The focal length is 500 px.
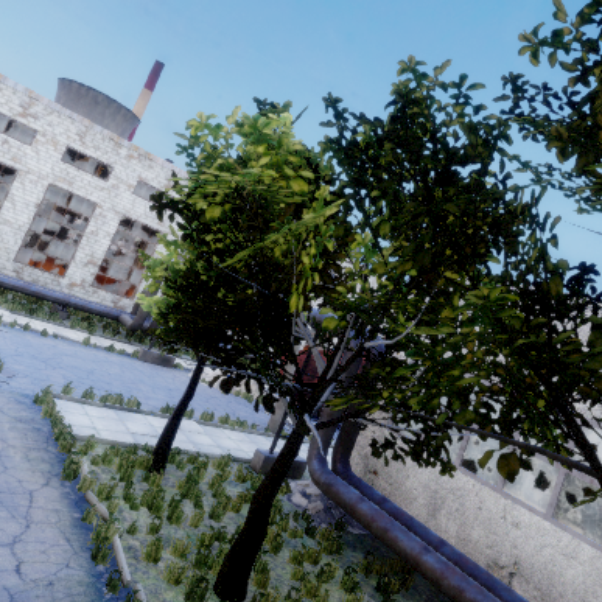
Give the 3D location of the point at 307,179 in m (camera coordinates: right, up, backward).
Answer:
(0.17, 2.32, -9.33)

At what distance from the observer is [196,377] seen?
13.0 metres

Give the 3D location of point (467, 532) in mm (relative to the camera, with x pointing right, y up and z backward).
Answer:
(4220, -5750, -12389)

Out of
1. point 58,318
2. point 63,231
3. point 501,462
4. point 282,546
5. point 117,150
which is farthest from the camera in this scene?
point 63,231

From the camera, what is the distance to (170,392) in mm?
21744

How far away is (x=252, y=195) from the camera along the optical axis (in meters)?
6.11

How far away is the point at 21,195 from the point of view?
3057 centimetres

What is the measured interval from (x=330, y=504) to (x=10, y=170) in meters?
43.3

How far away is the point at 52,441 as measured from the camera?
12.9 metres

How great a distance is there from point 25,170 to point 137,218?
6813 millimetres

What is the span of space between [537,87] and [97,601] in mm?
9435

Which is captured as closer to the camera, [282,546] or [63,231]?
[282,546]

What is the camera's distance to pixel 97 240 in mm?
33264

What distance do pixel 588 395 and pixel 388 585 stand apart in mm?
7551

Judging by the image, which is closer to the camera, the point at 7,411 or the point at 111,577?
the point at 111,577

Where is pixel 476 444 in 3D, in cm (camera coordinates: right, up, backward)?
(732, -583, -2018)

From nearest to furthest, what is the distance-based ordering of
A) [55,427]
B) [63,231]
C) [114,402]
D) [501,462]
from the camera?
[501,462] → [55,427] → [114,402] → [63,231]

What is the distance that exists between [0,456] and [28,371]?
7072 millimetres

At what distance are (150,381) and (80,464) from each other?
11.0 meters

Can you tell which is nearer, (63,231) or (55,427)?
(55,427)

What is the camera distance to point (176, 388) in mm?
22990

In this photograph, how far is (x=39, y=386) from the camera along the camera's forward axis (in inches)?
650

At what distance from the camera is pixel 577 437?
5.04 metres
